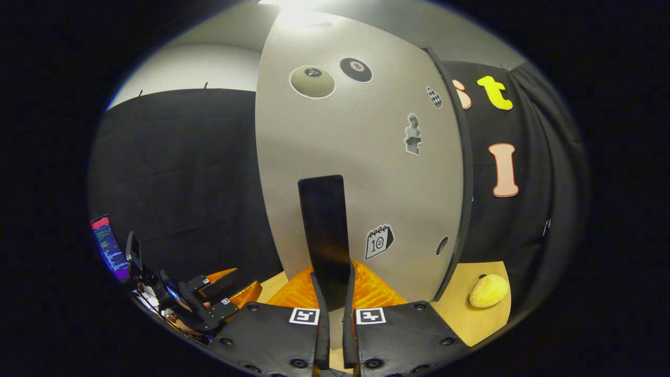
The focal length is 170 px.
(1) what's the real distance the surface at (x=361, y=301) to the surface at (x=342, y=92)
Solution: Around 6.9in.
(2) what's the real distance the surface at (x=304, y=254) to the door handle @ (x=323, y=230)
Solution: Around 1.4in.
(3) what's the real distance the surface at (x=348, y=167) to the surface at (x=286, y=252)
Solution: Around 3.5in.
